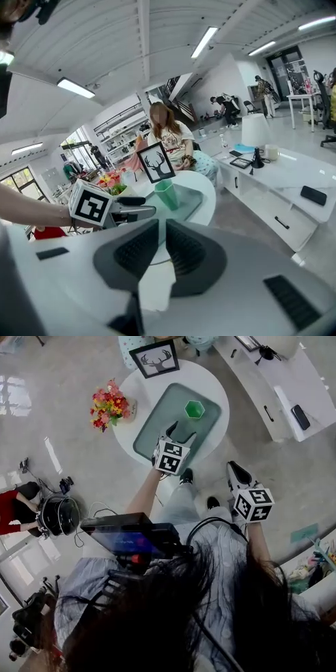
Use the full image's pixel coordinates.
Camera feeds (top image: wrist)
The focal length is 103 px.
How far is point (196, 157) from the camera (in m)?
0.893
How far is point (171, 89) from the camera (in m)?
5.037
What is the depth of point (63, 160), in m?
3.751
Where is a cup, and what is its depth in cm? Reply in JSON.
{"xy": [165, 194], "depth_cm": 30.4}
